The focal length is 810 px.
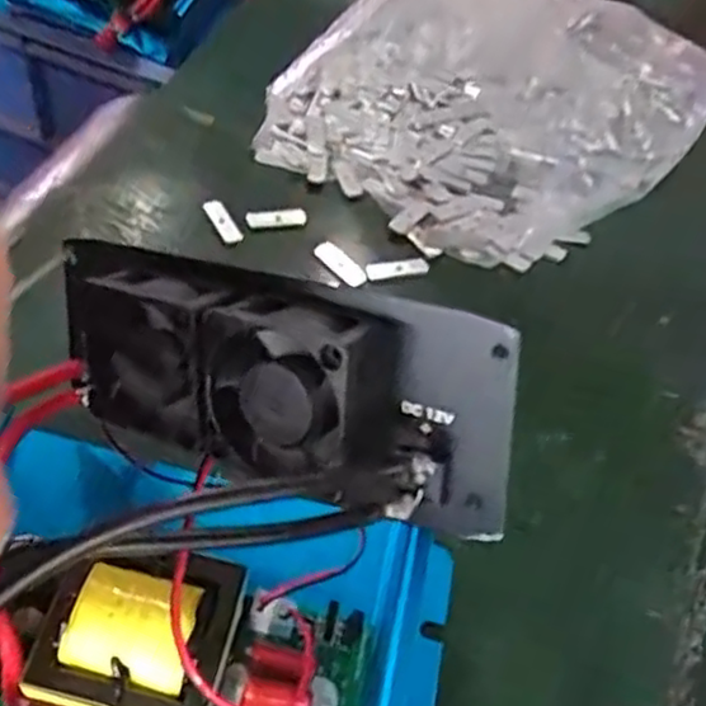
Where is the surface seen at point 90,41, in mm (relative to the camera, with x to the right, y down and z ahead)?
(-208, -245, 651)

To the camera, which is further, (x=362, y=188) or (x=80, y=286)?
(x=362, y=188)

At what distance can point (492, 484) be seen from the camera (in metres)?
0.19

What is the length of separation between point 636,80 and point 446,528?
0.966 feet

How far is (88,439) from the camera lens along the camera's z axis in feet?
0.84

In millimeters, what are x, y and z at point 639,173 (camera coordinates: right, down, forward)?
(131, -82, 398)

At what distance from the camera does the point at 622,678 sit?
0.778ft

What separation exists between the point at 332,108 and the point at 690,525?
9.55 inches

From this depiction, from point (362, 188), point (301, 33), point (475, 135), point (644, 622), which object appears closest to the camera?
point (644, 622)

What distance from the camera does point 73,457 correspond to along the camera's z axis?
259 mm

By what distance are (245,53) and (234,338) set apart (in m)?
0.36

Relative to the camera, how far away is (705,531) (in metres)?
0.28

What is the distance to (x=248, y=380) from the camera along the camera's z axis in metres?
0.19

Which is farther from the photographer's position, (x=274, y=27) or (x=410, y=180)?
(x=274, y=27)

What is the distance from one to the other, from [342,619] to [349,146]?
238mm

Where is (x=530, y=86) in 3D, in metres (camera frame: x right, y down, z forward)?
(0.086, -0.130, 0.425)

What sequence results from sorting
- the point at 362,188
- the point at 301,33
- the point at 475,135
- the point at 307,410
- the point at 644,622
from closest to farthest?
the point at 307,410
the point at 644,622
the point at 362,188
the point at 475,135
the point at 301,33

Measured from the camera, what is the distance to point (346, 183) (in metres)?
0.36

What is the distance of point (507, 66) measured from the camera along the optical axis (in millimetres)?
421

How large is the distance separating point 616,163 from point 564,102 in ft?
0.14

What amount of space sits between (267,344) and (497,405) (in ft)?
0.17

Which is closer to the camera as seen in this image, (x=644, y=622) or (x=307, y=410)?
(x=307, y=410)

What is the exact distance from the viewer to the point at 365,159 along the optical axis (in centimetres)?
38.2
